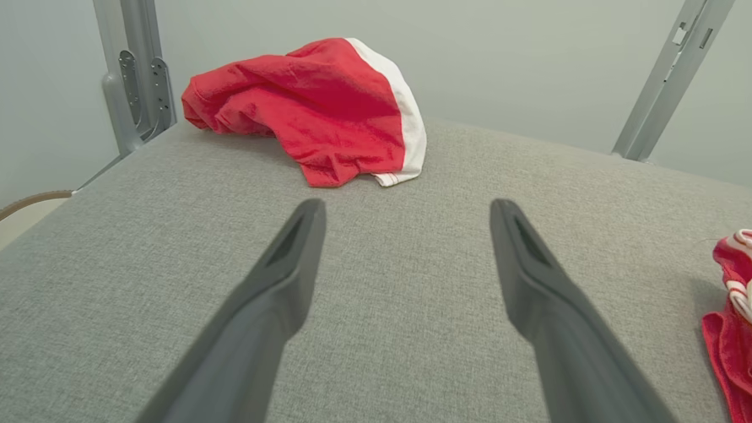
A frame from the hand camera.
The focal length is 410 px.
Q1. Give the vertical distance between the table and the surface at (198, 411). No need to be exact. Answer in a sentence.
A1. Its height is 6 inches.

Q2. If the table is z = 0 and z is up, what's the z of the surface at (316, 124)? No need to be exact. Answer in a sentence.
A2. Its height is 1 inch.

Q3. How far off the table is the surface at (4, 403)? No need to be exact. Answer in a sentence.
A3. Its height is 0 inches.

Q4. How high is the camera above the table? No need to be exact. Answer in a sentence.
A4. The camera is at 9 inches.

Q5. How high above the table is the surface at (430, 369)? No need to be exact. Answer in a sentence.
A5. It's 0 inches up.

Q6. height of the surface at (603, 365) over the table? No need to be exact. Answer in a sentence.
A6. It's 7 inches up.

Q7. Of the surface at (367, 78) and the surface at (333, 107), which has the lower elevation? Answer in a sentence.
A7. The surface at (333, 107) is lower.

